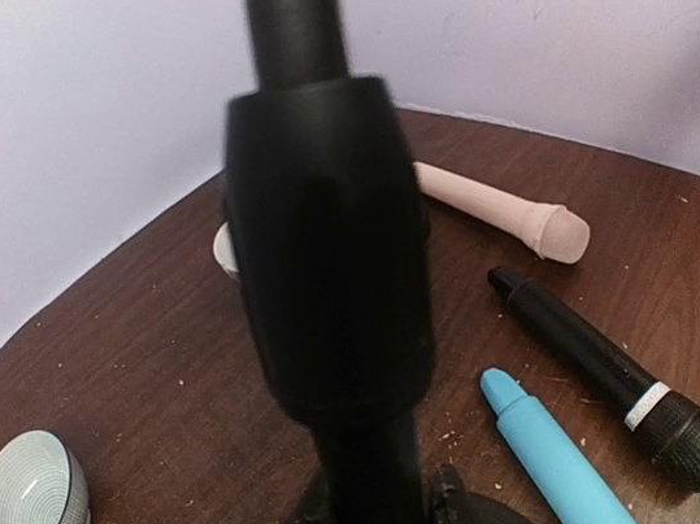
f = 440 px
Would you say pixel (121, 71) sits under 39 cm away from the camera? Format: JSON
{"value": false}
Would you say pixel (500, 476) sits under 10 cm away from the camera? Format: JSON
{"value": false}
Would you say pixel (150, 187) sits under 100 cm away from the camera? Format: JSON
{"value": true}
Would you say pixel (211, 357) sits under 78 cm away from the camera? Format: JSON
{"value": true}
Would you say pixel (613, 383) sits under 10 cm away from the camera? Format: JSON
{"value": false}
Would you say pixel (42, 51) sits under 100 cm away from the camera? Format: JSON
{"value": true}
